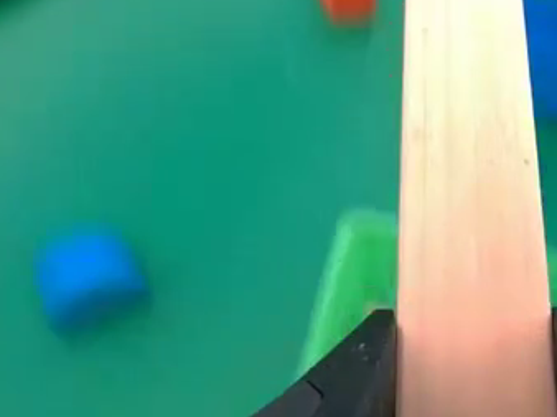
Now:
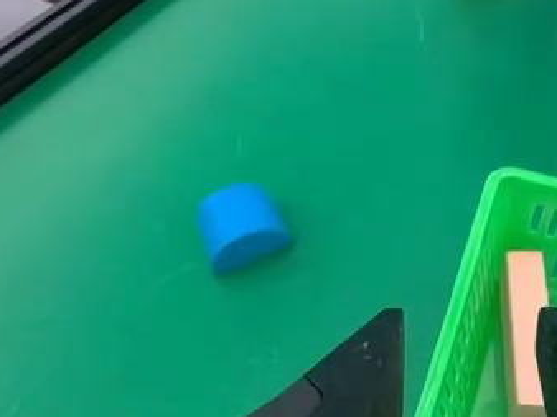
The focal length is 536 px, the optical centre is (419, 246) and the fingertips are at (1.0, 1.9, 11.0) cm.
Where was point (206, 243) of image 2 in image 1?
[45, 293]
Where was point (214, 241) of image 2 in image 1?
[54, 291]
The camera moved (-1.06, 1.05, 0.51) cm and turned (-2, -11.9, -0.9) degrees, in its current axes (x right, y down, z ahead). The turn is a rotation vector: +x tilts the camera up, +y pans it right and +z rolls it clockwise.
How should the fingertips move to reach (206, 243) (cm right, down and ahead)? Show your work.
Same point in image 1: (45, 293)
Lens distortion: small
With the camera's turn undone = (45, 293) rotated by (2, 11.9, 0.9) degrees = (192, 266)
Shift in y = 266 - 243 = 23 px
Pixels from centre = 266 - 246 = 20 px
Depth = (focal length * move down - pixels from centre * move ahead) / shift = (536 * 1.05 - 20 * 0.51) / 23 = (562.8 - 10.2) / 23 = 552.6 / 23 = 24.0 cm
Right of the camera = (x - centre x) * depth / focal length = (206 - 419) * 24.0 / 536 = -9.5 cm
Down from the camera = (y - centre y) * depth / focal length = (243 - 246) * 24.0 / 536 = -0.1 cm
Offset = (right, down, depth) - fingertips = (-9.5, -0.1, 24.0) - (1.0, 1.9, 11.0) = (-10.5, -2.0, 13.0) cm
Between the fingers? no
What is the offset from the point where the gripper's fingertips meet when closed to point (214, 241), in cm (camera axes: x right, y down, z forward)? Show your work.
Same point in image 1: (54, 291)
Lens distortion: small
With the camera's turn undone = (54, 291) rotated by (2, 11.9, 0.9) degrees = (199, 264)
Shift in y = 264 - 241 = 23 px
Pixels from centre = 264 - 246 = 18 px
Depth = (focal length * move down - pixels from centre * move ahead) / shift = (536 * 1.05 - 18 * 0.51) / 23 = (562.8 - 9.18) / 23 = 553.62 / 23 = 24.1 cm
Right of the camera = (x - centre x) * depth / focal length = (214 - 419) * 24.1 / 536 = -9.2 cm
Down from the camera = (y - centre y) * depth / focal length = (241 - 246) * 24.1 / 536 = -0.2 cm
Offset = (right, down, depth) - fingertips = (-9.2, -0.2, 24.1) - (1.0, 1.9, 11.0) = (-10.2, -2.1, 13.1) cm
Between the fingers? no
